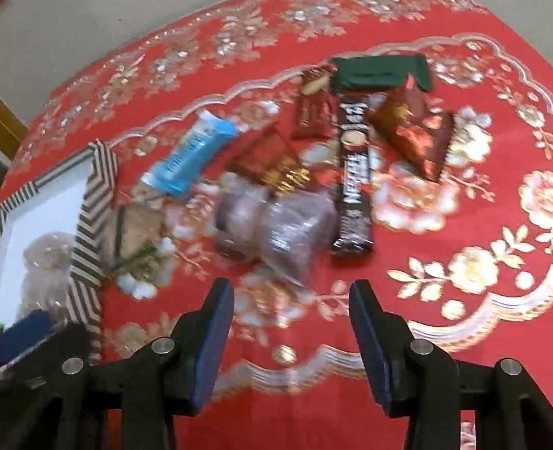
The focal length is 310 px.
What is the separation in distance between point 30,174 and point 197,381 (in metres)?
0.499

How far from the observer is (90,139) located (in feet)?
1.152

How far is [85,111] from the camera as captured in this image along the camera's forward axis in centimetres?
40.3

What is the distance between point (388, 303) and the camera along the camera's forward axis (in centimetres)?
16.7

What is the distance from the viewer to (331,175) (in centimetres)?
21.6

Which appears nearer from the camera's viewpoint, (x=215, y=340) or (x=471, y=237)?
(x=215, y=340)

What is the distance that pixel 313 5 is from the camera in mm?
359

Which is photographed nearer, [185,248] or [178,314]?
[178,314]

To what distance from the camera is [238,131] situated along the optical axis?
252 millimetres

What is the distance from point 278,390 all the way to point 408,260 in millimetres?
107

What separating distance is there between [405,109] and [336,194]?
0.076 m

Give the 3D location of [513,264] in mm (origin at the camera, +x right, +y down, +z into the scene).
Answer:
(144, 26, 150)

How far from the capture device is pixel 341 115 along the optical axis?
9.13 inches

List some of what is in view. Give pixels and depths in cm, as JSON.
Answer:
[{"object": "red floral tablecloth", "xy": [523, 237], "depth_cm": 15.4}, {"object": "blue packet", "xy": [192, 153], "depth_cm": 23.9}, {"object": "flat packet", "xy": [131, 232], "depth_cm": 21.8}, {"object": "striped-rim box", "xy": [91, 206], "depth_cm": 23.4}, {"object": "long dark coffee stick", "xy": [352, 176], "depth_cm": 19.9}, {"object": "green packet", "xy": [378, 74], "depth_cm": 24.1}]

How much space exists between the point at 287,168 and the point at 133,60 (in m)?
0.424

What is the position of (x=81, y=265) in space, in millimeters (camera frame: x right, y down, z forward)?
(-151, 33, 207)

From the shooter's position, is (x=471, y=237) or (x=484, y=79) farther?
(x=484, y=79)

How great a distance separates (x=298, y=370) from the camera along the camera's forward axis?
0.539ft
